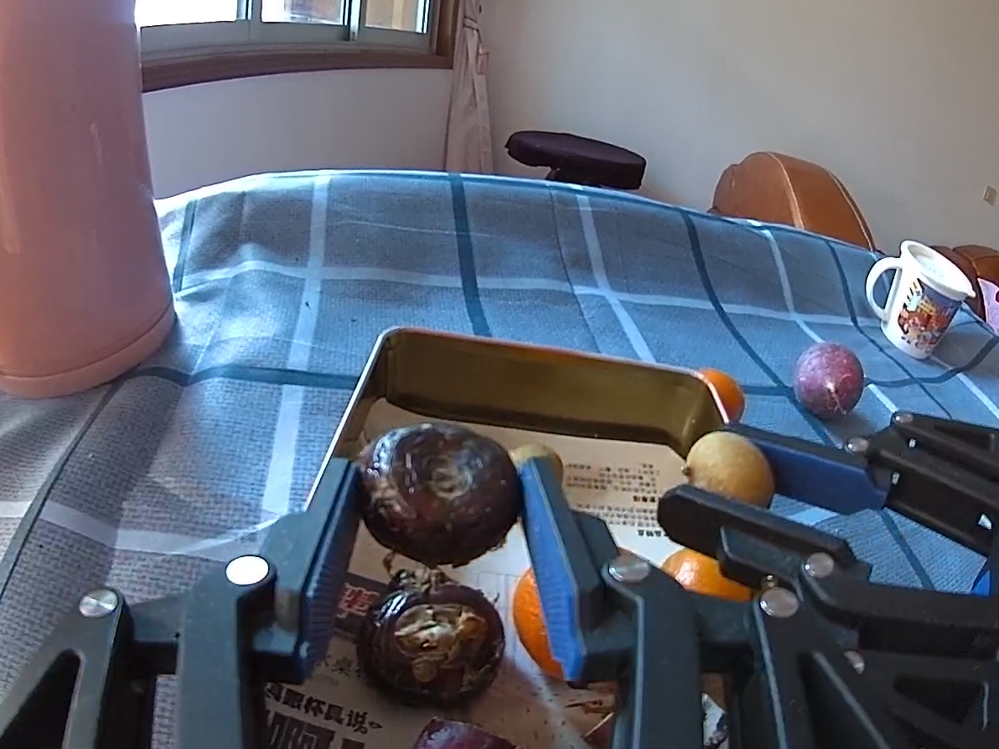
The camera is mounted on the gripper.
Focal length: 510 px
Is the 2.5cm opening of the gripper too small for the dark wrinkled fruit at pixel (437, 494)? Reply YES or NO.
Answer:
YES
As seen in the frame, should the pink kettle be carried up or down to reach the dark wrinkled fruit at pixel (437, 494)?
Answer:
down
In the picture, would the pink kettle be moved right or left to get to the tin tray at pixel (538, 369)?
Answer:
right
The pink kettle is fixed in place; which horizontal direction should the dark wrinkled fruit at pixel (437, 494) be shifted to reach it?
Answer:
left
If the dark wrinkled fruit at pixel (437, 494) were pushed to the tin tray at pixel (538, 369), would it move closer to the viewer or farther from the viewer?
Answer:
farther
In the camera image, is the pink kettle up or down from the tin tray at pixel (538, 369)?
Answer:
up
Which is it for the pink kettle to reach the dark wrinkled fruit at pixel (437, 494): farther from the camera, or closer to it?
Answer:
closer
